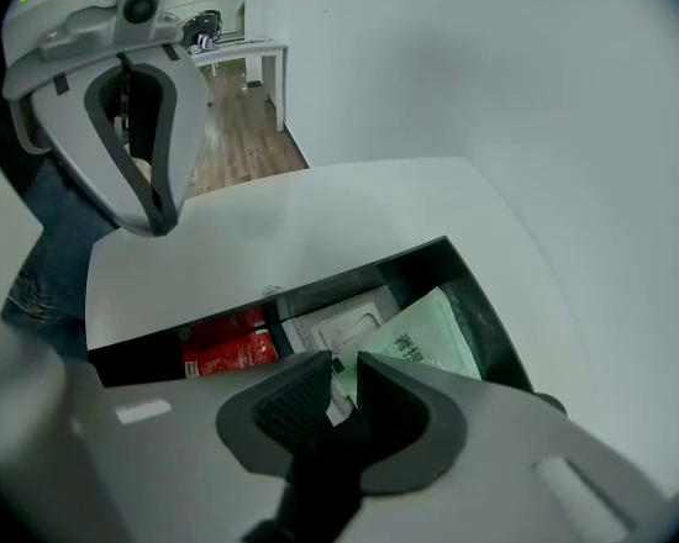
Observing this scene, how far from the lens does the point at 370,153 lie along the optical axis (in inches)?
22.50

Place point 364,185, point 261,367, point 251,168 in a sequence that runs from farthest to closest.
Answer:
1. point 251,168
2. point 364,185
3. point 261,367

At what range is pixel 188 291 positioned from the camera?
131 millimetres

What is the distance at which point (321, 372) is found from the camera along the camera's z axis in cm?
9.9

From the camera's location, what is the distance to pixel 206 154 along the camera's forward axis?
1.250 meters

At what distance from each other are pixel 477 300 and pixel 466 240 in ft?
0.426

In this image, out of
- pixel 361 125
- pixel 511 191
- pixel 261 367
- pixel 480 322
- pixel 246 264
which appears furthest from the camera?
pixel 361 125

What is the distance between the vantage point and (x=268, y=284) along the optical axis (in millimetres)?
145

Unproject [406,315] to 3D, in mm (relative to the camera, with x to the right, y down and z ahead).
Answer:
(46, 31, 122)

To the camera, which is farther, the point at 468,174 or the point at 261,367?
the point at 468,174

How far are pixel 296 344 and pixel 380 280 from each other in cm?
7.6

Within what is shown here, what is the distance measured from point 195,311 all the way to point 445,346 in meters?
0.188

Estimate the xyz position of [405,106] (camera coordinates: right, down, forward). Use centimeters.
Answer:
(16.8, -42.8, 36.5)

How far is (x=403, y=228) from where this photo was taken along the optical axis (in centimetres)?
18.9

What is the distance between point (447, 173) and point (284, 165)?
1.334 m

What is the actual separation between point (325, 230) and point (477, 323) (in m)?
0.147

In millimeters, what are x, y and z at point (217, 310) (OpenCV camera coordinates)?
(-94, 31, 130)

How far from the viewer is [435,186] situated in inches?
9.14

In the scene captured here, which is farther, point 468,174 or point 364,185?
point 468,174

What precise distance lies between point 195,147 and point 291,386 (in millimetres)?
119

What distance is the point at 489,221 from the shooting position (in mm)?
225

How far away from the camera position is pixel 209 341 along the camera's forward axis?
0.337 ft

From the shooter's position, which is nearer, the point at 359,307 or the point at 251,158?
the point at 359,307
